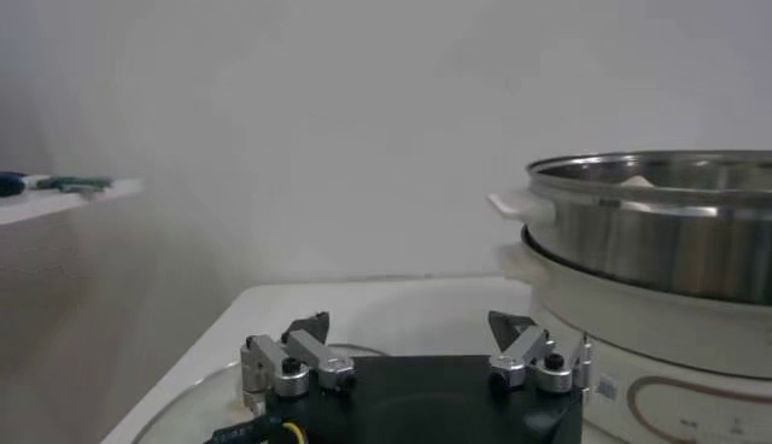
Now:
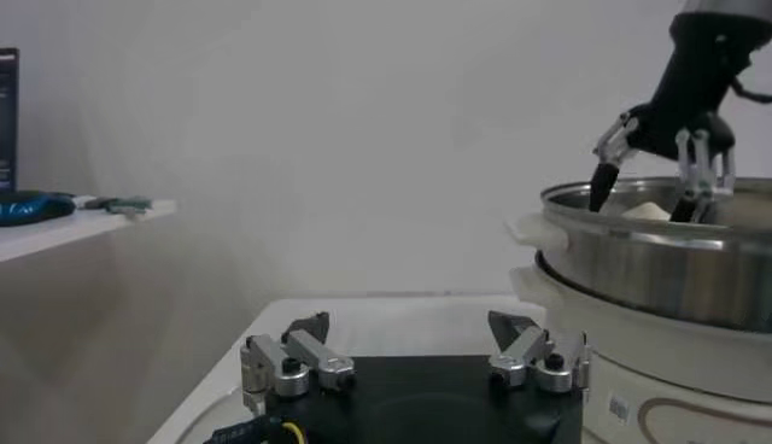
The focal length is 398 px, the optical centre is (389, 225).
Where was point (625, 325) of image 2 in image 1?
[614, 300]
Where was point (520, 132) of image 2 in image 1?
[504, 107]
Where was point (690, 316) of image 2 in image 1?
[683, 289]
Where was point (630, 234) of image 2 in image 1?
[620, 203]
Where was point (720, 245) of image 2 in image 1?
[714, 212]
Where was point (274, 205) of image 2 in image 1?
[248, 186]
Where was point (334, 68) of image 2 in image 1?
[309, 39]
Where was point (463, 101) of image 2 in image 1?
[446, 75]
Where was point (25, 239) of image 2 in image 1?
out of view
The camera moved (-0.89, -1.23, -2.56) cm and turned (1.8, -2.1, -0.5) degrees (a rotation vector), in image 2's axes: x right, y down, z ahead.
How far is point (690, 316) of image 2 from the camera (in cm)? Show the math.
Same point in image 1: (683, 289)
Lens distortion: small
Corrected for the turn = (683, 289) rotated by (-1.8, 2.1, 0.5) degrees = (707, 307)
Parallax in x = 707 − 690 = 17 px
Pixels from centre = 707 − 389 = 318 px
Depth = (focal length × move right − pixels from centre × move ahead) ÷ parallax = (398 × (-0.89) − 318 × (-2.56)) ÷ 17 = (-354.22 − (-814.08)) ÷ 17 = 459.86 ÷ 17 = 27.1 cm
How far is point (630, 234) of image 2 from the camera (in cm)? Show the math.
Same point in image 1: (620, 203)
Lens distortion: small
Corrected for the turn = (620, 203) rotated by (-1.8, 2.1, 0.5) degrees = (640, 217)
Parallax in y = 217 − 234 = -17 px
Pixels from centre = 217 − 225 = -8 px
Depth = (focal length × move down − pixels from centre × move ahead) ÷ parallax = (398 × (-1.23) − (-8) × (-2.56)) ÷ (-17) = (-489.54 − 20.48) ÷ (-17) = -510.02 ÷ (-17) = 30.0 cm
